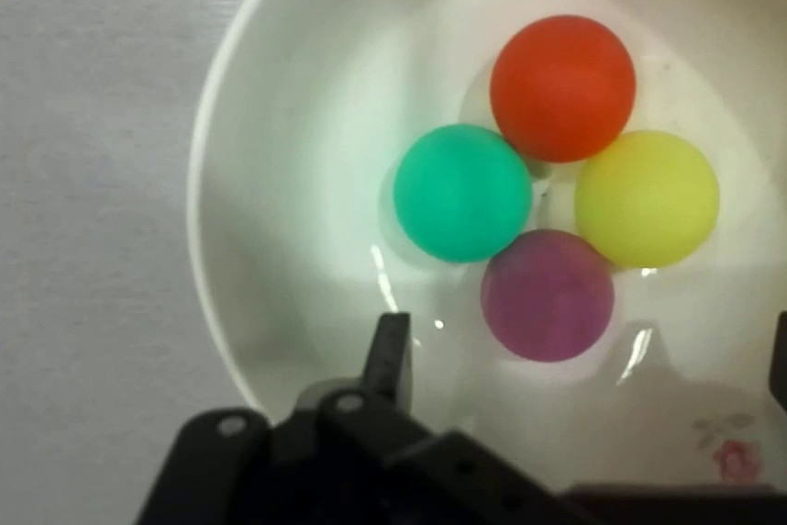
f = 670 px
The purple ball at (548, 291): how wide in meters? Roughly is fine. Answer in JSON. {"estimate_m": 0.04}
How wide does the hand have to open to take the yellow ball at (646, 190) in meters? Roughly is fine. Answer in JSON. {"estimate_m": 0.04}
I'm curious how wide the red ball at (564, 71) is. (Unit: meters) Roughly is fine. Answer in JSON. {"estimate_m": 0.04}
